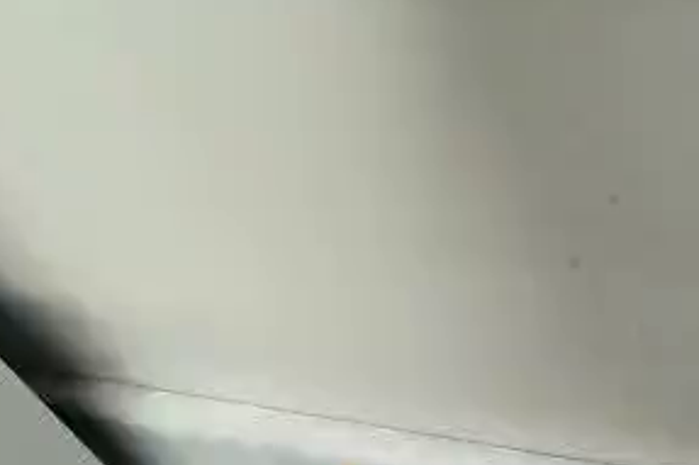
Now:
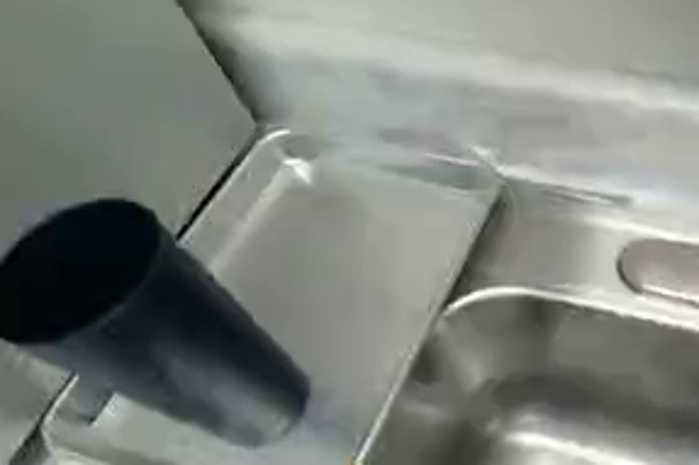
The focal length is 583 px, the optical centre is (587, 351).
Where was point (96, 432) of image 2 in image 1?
out of view
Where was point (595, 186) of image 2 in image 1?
out of view
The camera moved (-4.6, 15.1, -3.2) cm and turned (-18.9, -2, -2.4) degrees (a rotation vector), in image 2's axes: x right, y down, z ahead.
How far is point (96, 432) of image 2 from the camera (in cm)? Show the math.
In image 1: out of view, so can't triangulate
Depth by eye ≈ 42.1 cm
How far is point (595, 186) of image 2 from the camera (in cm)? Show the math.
In image 1: out of view, so can't triangulate
Depth by eye ≈ 51.7 cm
